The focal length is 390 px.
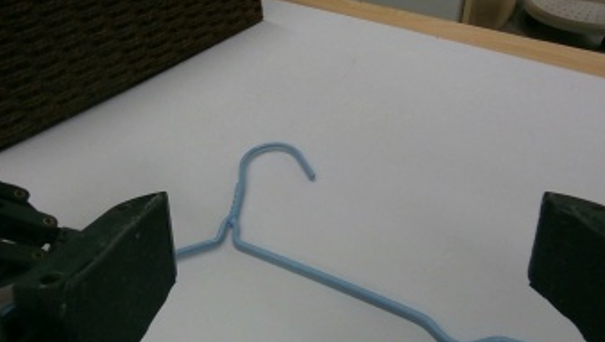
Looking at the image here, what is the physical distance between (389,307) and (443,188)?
0.329ft

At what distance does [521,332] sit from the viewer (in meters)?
0.191

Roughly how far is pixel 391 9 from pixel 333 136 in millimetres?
303

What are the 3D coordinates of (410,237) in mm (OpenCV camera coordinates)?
(68, 42, 242)

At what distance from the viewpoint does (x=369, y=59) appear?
41.3 centimetres

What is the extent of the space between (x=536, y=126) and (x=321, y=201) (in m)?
0.188

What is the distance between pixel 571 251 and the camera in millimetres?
79

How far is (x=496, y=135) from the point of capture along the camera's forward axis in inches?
11.98

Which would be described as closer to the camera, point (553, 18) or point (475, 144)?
point (475, 144)

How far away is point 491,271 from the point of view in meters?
0.218

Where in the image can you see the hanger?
(269, 147)

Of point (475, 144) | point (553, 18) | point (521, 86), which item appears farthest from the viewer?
point (553, 18)

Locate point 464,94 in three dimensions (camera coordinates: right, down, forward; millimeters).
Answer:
(148, -70, 350)

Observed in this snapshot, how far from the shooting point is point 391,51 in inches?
16.68

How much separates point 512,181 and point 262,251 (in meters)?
0.179

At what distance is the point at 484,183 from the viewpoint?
0.269 meters

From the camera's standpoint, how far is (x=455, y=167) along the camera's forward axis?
11.13 inches

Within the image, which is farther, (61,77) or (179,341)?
(61,77)
